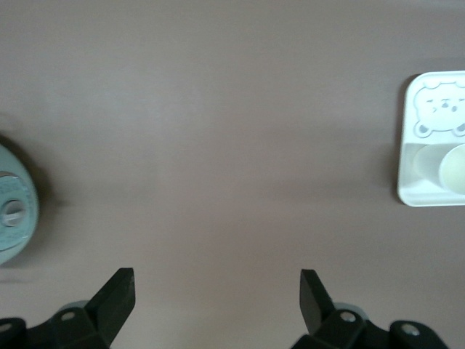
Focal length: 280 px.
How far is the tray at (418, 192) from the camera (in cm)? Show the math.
Physical span ≈ 22.2 cm
Edge pixels: (430, 72), (430, 206)
Apparent span = 206 - 72 = 134 px
Depth = focal length · physical span / apparent span = 280 · 22.2 / 134 = 46.4 cm
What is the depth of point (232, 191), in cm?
49.8
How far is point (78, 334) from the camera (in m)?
0.093
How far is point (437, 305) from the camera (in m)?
0.534
